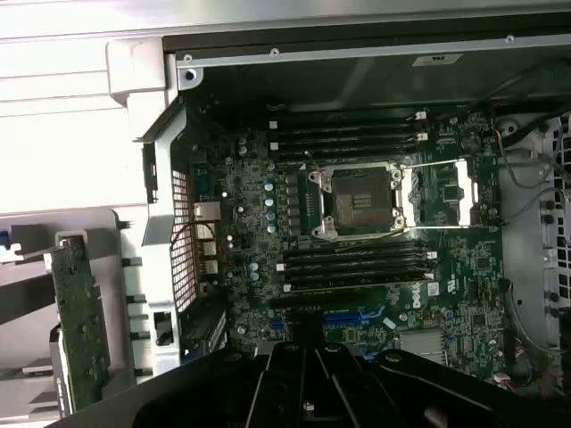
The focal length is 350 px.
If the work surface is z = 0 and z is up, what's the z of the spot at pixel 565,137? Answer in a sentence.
It's 26 mm up.
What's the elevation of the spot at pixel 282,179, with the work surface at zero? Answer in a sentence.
It's 17 mm up.
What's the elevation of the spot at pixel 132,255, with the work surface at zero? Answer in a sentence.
Its height is 0 mm.
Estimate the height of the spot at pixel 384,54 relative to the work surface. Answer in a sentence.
Its height is 164 mm.
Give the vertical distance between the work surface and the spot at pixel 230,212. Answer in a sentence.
Its height is 17 mm.
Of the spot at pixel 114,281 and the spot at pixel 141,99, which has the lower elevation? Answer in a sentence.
It's the spot at pixel 114,281.
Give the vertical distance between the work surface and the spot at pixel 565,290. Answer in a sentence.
It's 17 mm up.
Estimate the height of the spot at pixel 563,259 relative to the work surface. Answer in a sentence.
Its height is 15 mm.
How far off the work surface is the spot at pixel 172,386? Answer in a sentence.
It's 285 mm up.
